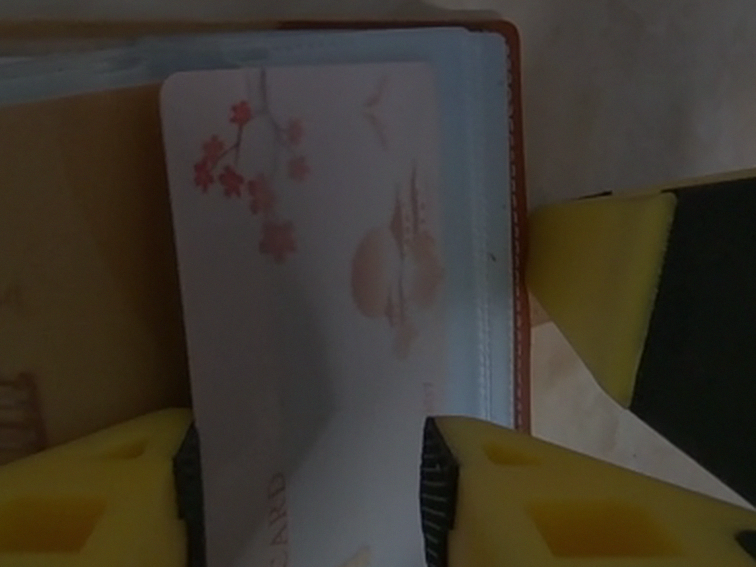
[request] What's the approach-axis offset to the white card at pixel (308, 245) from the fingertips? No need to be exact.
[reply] The forward distance from the fingertips along the approach axis to the white card at pixel (308, 245) is 2 cm.
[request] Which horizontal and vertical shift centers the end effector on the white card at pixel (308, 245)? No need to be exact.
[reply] Relative to where the gripper currently aims, the white card at pixel (308, 245) lies 0 cm left and 2 cm up.
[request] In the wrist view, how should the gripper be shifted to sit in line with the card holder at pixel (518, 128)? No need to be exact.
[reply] Getting the TCP in line with the card holder at pixel (518, 128) takes 4 cm right and 2 cm up.
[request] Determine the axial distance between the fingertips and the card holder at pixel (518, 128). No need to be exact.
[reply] The forward offset of the card holder at pixel (518, 128) from the gripper's fingertips along the approach axis is 6 cm.
